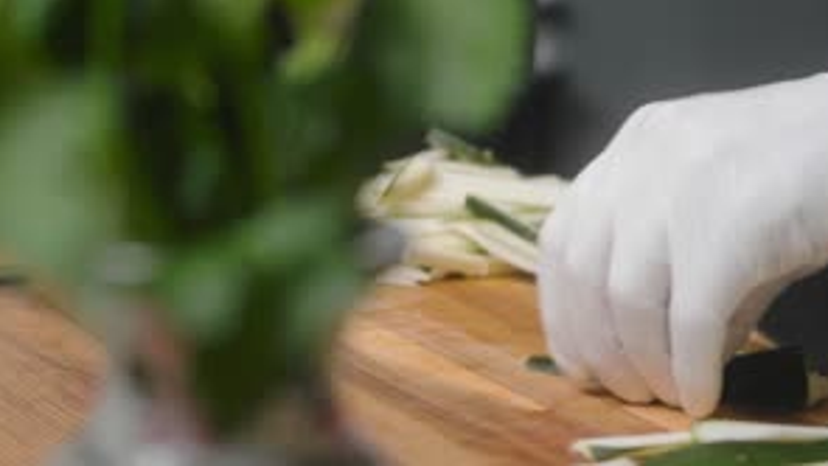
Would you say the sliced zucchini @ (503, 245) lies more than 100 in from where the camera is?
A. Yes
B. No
B
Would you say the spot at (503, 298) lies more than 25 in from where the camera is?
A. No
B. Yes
B
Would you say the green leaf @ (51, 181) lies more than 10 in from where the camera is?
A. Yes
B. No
A
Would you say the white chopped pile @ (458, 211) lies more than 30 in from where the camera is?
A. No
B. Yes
B
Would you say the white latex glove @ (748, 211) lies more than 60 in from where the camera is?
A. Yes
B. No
B
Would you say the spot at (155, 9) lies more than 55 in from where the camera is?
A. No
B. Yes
A
